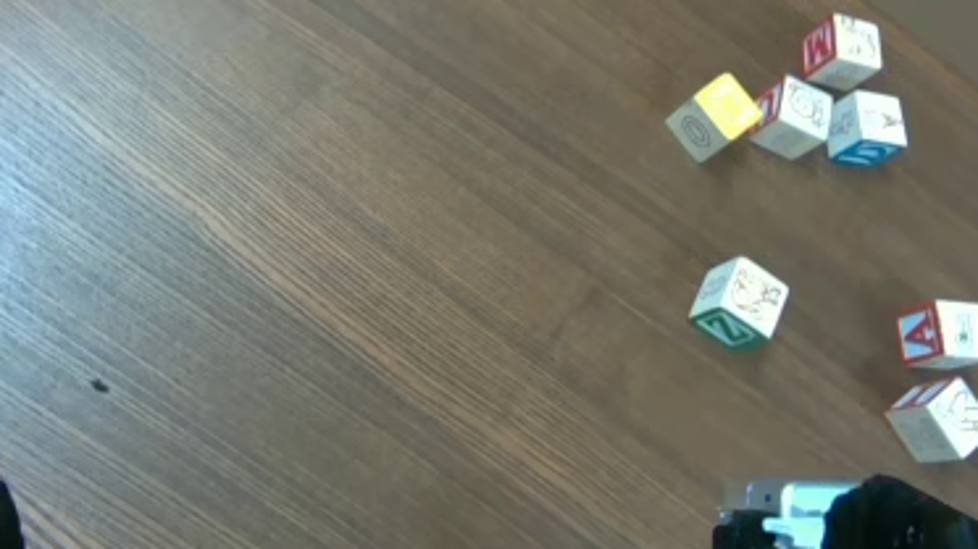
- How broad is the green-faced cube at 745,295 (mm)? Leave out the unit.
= 39
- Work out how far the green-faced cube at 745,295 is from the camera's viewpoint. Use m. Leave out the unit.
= 0.405
